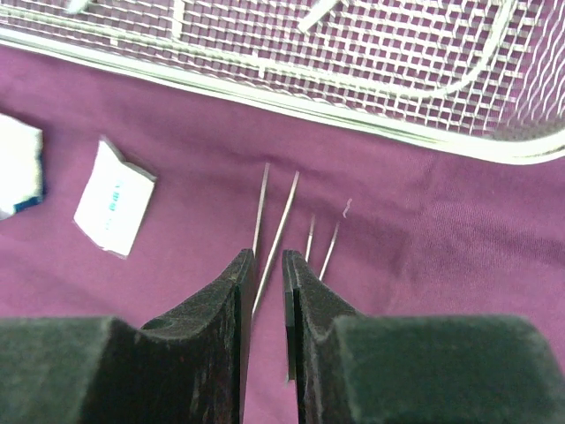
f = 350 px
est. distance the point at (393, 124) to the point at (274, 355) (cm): 17.1
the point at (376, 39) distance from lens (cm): 16.2
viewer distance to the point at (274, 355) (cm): 22.5
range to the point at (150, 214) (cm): 22.2
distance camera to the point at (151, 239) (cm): 22.7
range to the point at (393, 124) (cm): 11.0
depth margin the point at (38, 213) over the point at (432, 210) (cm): 7.2
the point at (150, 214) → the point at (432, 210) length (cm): 16.7
